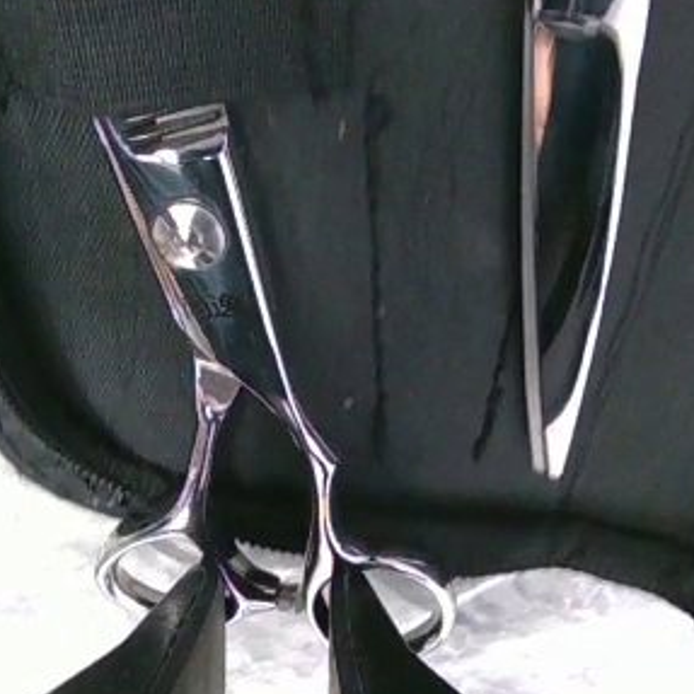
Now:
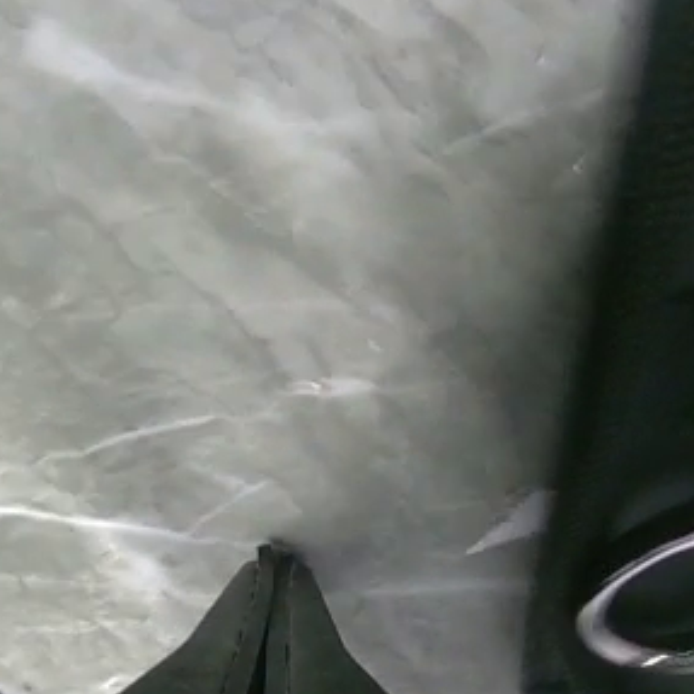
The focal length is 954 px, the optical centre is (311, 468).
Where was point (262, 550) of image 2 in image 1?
out of view
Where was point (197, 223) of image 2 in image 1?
out of view
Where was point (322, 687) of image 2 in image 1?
on the gripper
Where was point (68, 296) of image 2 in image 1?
out of view
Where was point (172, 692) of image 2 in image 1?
on the gripper
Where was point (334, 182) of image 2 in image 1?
out of view
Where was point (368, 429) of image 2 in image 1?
out of view
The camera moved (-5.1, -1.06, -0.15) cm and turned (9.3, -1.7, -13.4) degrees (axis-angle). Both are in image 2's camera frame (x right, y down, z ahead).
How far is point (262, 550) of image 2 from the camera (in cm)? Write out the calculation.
In image 1: out of view, so can't triangulate
Depth ≈ 14.7 cm
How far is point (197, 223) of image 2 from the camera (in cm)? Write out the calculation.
In image 1: out of view, so can't triangulate
Depth ≈ 11.9 cm
